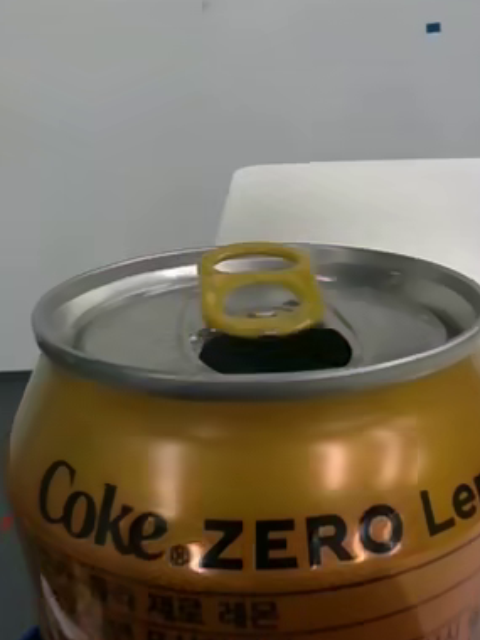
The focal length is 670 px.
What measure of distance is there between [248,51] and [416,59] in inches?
14.92

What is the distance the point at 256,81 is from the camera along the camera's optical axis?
154.8 centimetres

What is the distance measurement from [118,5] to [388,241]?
1.172 meters

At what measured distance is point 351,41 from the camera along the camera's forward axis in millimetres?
1510

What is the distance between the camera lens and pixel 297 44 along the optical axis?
151.2cm

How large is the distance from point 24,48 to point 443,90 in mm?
937

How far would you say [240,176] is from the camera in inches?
30.85

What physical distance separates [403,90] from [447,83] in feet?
0.334

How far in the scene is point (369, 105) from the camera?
1.572 m

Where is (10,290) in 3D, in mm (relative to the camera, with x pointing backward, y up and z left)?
(-1815, 75, 609)

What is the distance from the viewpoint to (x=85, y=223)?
1.717 meters

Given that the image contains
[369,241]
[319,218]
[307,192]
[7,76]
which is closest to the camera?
[369,241]

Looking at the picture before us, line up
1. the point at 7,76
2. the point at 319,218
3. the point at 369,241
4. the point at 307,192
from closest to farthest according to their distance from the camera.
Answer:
the point at 369,241 → the point at 319,218 → the point at 307,192 → the point at 7,76

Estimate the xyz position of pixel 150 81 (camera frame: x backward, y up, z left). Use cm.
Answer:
(-154.8, 52.9, 19.7)

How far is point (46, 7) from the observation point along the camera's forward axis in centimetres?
147.5

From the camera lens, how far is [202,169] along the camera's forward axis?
1644mm

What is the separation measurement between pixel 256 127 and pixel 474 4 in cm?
53.9

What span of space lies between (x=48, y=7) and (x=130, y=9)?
0.564ft

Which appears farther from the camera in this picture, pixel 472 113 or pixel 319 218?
pixel 472 113

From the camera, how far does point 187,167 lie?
1645 mm

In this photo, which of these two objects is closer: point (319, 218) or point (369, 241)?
point (369, 241)

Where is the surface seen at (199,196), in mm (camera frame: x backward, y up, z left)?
(-1678, 301, 98)

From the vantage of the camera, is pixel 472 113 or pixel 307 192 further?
pixel 472 113
